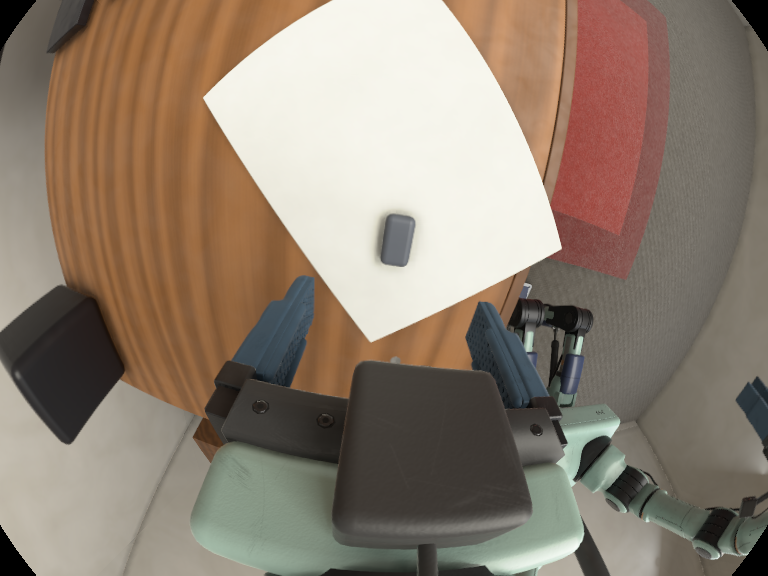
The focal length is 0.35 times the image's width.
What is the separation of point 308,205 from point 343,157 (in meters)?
0.050

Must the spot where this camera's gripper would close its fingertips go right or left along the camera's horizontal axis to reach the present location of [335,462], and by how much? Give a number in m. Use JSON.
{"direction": "left", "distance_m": 0.018}

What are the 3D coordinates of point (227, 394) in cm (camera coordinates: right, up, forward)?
(-5.0, -3.4, 7.2)

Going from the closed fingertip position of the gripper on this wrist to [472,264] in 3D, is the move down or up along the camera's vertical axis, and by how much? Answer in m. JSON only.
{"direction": "up", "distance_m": 0.034}

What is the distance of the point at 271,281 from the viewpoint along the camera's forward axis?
254 millimetres

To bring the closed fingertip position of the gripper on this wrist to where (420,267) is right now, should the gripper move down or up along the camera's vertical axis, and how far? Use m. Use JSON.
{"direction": "up", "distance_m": 0.031}

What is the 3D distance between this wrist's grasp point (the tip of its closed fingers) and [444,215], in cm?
10.5

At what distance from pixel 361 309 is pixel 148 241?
0.269 m

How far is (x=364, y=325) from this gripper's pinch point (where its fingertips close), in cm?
11.9

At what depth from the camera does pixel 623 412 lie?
64.12 inches

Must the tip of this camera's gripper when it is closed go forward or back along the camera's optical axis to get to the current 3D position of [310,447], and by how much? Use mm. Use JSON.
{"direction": "back", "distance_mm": 103}

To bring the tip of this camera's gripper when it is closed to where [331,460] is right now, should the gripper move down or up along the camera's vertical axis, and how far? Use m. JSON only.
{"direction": "down", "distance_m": 0.028}

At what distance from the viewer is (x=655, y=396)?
1.580m

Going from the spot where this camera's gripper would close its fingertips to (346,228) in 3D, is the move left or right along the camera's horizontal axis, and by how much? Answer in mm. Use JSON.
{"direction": "left", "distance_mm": 38}

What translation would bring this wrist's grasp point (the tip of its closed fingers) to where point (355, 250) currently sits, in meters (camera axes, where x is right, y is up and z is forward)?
(-0.031, 0.045, 0.077)

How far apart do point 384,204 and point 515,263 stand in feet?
0.437

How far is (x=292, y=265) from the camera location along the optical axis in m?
0.246

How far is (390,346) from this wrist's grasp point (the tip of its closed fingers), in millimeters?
139

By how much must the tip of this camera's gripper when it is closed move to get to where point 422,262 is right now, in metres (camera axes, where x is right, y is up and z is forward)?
(0.028, 0.035, 0.081)

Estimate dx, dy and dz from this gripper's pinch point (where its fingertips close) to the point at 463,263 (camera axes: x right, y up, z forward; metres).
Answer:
(0.065, 0.035, 0.080)
